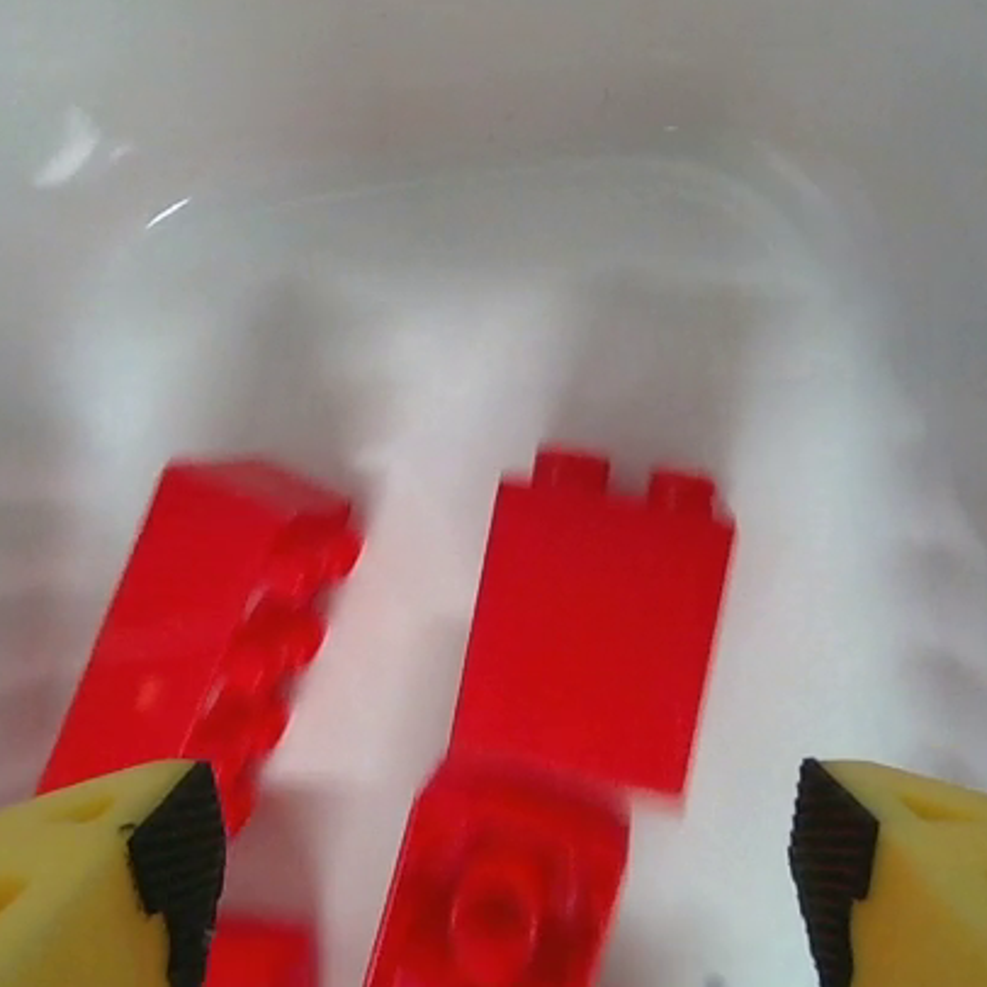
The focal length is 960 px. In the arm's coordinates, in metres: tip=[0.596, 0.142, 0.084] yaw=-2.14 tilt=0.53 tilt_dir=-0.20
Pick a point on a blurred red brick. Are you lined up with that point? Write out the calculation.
Blurred red brick: pixel (504, 900)
Where the gripper would land: (565, 717)
Offset right in the picture ≈ -0.009 m
Offset up in the picture ≈ -0.027 m
Picture right, in the arm's axes = (cos(yaw), sin(yaw)) = (cos(-2.14), sin(-2.14)) = (-0.539, -0.842)
Picture up, in the arm's axes = (-sin(yaw), cos(yaw)) = (0.842, -0.539)
Move = offset right × picture right + offset up × picture up = -0.009 × (-0.539, -0.842) + (-0.027) × (0.842, -0.539) = (-0.018, 0.022) m
Goal = tip + move = (0.596, 0.142) + (-0.018, 0.022) = (0.578, 0.164) m
Distance to move = √((-0.018)² + 0.022²) = 0.028 m
Lined up (within 0.02 m)? 0.028 ≥ 0.02, so no
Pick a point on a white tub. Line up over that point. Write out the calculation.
White tub: pixel (455, 1)
Where the gripper would land: (565, 717)
Offset right in the picture ≈ -0.010 m
Offset up in the picture ≈ 0.092 m
Picture right, in the arm's axes = (cos(yaw), sin(yaw)) = (cos(-2.14), sin(-2.14)) = (-0.539, -0.842)
Picture up, in the arm's axes = (-sin(yaw), cos(yaw)) = (0.842, -0.539)
Move = offset right × picture right + offset up × picture up = -0.010 × (-0.539, -0.842) + 0.092 × (0.842, -0.539) = (0.083, -0.041) m
Goal = tip + move = (0.596, 0.142) + (0.083, -0.041) = (0.679, 0.101) m
Distance to move = √(0.083² + (-0.041)²) = 0.093 m
Lined up before the move (within 0.02 m)? 0.093 ≥ 0.02, so no
